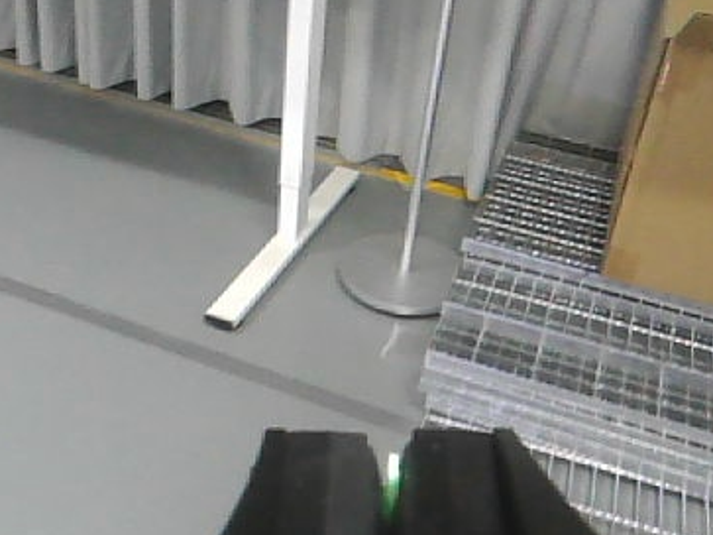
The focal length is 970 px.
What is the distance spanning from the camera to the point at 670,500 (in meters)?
1.538

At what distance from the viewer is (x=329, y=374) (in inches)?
67.85

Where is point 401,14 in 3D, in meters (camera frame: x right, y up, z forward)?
(0.100, 0.566, 2.158)

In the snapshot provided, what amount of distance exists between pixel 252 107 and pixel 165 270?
0.628 m

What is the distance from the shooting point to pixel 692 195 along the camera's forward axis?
1.553 meters

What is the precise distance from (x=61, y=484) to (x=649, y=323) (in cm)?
99.1

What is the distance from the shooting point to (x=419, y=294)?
1914 mm

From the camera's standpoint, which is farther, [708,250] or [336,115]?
[336,115]

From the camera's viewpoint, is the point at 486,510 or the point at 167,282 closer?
the point at 486,510

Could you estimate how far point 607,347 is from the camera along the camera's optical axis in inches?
63.61

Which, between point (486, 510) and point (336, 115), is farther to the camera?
point (336, 115)

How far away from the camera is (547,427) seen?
1580 mm

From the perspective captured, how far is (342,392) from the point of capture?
1689 mm

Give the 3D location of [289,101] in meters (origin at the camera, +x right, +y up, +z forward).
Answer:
(-0.126, 0.312, 1.821)

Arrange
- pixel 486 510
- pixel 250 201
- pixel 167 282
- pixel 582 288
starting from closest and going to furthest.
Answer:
pixel 486 510 → pixel 582 288 → pixel 167 282 → pixel 250 201

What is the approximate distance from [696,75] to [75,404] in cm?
110.8

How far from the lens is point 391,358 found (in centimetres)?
177.5

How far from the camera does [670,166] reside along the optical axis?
1.538 metres

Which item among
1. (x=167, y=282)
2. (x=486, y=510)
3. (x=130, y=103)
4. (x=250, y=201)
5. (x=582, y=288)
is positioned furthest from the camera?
(x=130, y=103)

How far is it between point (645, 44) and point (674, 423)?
95.0cm

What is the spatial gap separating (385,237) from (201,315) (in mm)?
463

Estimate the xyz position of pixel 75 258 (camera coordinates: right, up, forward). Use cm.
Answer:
(-55.1, 1.8, 193.0)

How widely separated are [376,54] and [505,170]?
44.0cm
